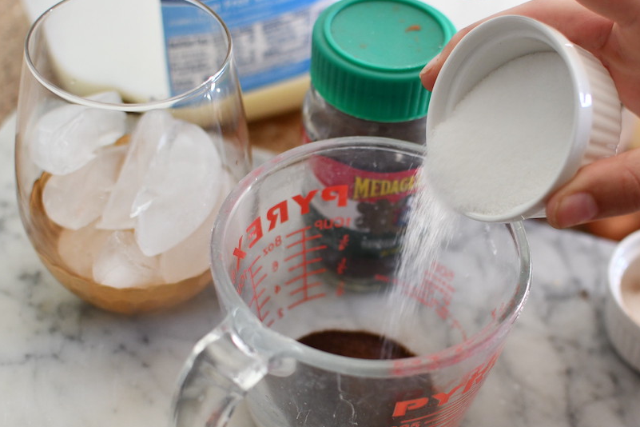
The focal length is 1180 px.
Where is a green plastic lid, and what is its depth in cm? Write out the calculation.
Position in the image: (377, 55)
Edge pixels: (320, 94), (439, 12)
Size in the image = √((439 − 320)² + (94 − 12)²) = 145 px
Physical size ≈ 5.6 cm
Depth = focal length × physical size ÷ size in the image = 1180 × 5.6 ÷ 145 = 45.6 cm
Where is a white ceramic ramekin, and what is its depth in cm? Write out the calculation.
Position in the image: (583, 99)
Edge pixels: (459, 41), (606, 157)
Size in the image = √((606 − 459)² + (157 − 41)²) = 187 px
Physical size ≈ 6.0 cm
Depth = focal length × physical size ÷ size in the image = 1180 × 6.0 ÷ 187 = 37.9 cm
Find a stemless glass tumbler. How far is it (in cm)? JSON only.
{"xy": [128, 143], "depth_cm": 46.2}
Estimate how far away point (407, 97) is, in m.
0.453
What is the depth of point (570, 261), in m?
0.542
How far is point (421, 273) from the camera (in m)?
0.496
